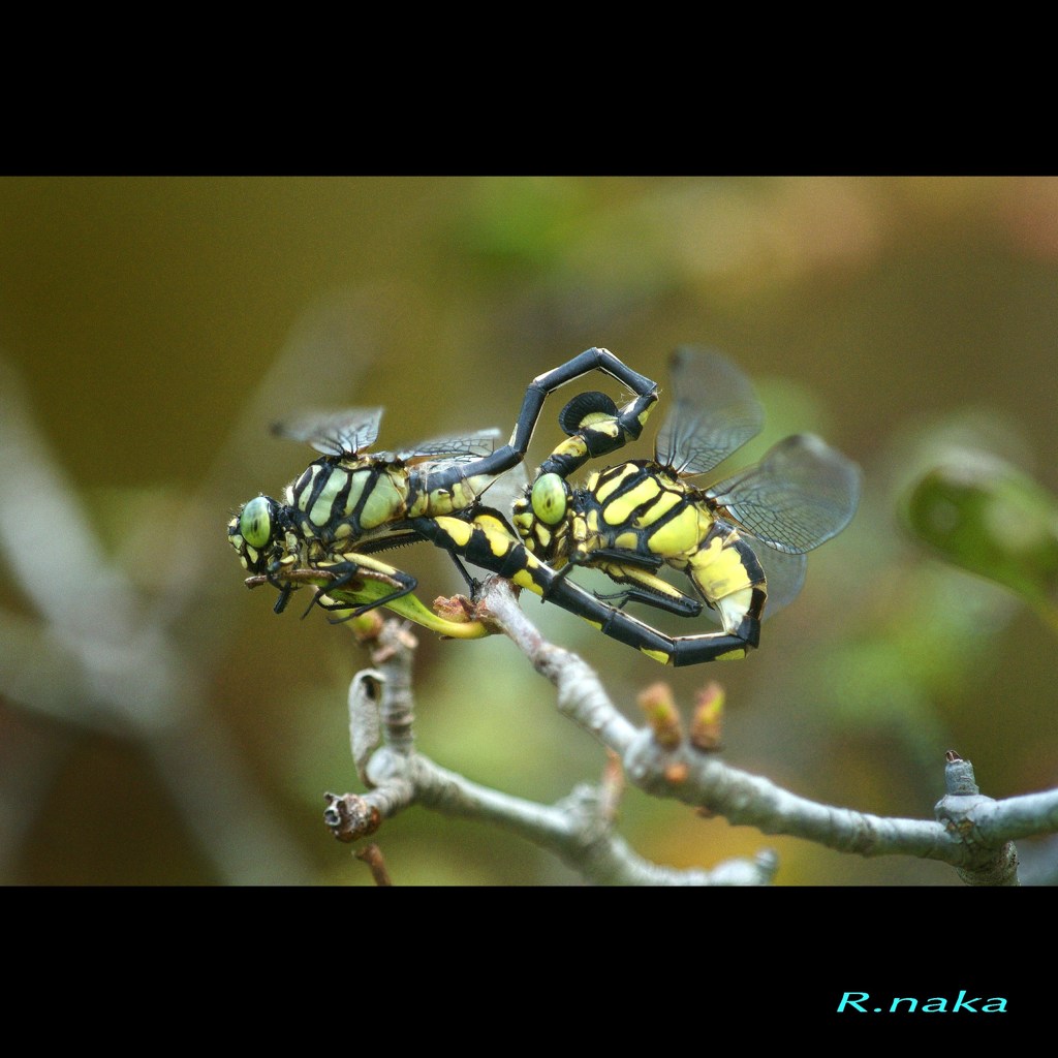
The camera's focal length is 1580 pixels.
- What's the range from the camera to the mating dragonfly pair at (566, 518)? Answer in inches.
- approx. 7.6 in
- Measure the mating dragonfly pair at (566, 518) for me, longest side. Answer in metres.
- approx. 0.077 m
